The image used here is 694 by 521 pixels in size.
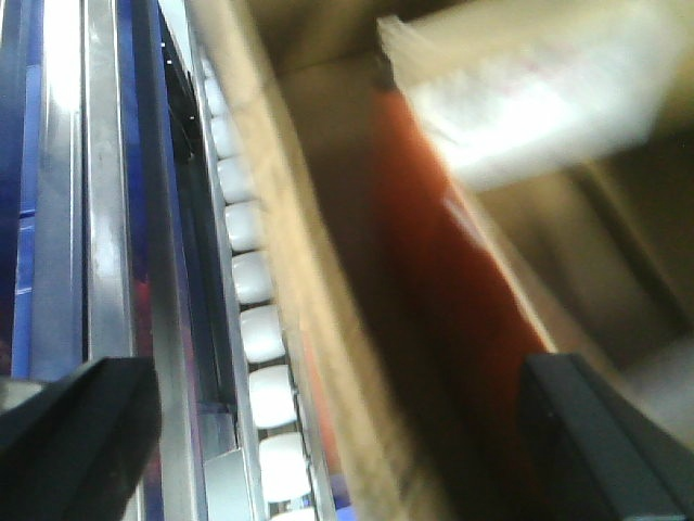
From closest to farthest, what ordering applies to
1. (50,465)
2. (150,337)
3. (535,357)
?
(50,465), (535,357), (150,337)

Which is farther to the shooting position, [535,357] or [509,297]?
[509,297]

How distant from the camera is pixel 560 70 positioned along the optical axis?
0.739ft

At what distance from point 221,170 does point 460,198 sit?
243 millimetres

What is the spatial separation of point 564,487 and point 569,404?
1.3 cm

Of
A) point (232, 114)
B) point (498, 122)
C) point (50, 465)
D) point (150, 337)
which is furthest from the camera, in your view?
point (150, 337)

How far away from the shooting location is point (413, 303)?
0.28m

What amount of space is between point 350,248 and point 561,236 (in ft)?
0.39

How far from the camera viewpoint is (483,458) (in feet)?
0.84

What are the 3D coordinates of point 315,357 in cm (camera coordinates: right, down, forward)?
(-0.4, 2.6, 11.9)

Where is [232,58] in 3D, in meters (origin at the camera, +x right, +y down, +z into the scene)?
(-0.030, -0.054, 0.160)

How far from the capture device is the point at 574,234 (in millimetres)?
305

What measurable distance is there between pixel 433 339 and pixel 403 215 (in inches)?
2.78

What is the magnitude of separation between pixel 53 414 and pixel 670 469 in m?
0.09

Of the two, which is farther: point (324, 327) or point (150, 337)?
point (150, 337)

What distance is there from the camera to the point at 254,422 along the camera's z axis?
0.30 meters

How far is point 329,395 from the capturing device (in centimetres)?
11.4

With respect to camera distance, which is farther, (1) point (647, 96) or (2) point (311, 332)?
(1) point (647, 96)

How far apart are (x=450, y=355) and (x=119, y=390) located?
189 millimetres

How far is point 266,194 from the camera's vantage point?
0.458 feet

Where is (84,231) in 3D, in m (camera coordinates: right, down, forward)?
(-0.146, -0.004, 0.314)

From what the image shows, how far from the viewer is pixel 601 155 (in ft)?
1.06

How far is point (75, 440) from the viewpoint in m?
0.08
